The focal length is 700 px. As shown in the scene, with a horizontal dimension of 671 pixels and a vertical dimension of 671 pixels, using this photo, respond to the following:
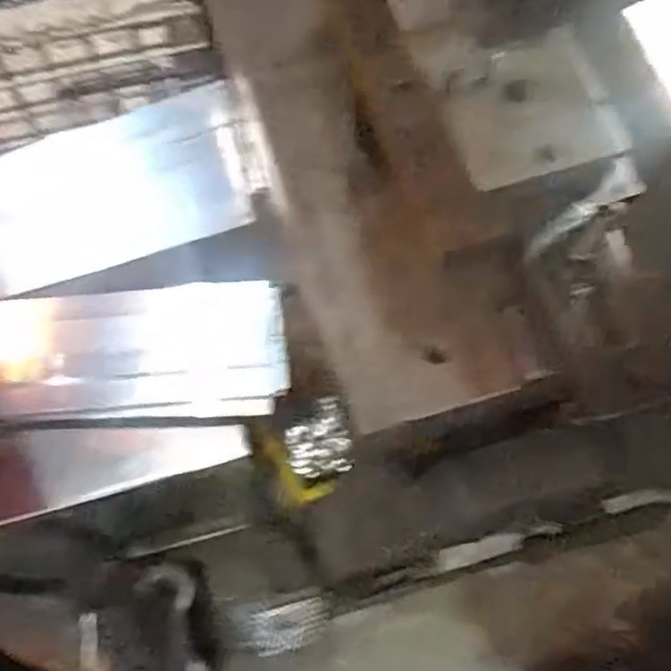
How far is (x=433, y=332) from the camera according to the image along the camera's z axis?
38.7cm

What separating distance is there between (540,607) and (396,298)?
0.741 m

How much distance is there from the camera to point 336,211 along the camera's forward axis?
423 mm

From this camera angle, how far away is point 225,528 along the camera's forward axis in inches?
35.26

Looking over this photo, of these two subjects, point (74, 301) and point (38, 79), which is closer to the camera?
point (74, 301)

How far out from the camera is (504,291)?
37.1 centimetres

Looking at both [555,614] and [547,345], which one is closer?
[547,345]

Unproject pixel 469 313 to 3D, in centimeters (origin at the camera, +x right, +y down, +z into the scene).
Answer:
(7.0, -1.1, 38.0)

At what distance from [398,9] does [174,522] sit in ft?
2.245

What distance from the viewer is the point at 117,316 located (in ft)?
1.639

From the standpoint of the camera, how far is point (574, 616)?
95.6cm

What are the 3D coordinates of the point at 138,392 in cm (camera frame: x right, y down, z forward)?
(-14.2, 4.1, 49.6)

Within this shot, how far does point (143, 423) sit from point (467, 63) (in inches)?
12.51

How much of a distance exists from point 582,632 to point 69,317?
79.7cm

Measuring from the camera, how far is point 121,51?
2.542 feet

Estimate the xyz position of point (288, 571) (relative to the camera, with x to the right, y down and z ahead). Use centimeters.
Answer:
(-6.8, 33.9, 98.5)

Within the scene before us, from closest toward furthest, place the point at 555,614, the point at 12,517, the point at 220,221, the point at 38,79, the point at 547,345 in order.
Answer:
the point at 547,345 < the point at 12,517 < the point at 220,221 < the point at 38,79 < the point at 555,614

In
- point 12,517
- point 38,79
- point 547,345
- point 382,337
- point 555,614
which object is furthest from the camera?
point 555,614

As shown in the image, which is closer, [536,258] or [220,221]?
[536,258]

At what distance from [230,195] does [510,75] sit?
0.980 feet

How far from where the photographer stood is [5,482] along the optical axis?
493 millimetres

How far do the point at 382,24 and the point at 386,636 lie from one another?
799 millimetres

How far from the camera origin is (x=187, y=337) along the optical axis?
505 millimetres
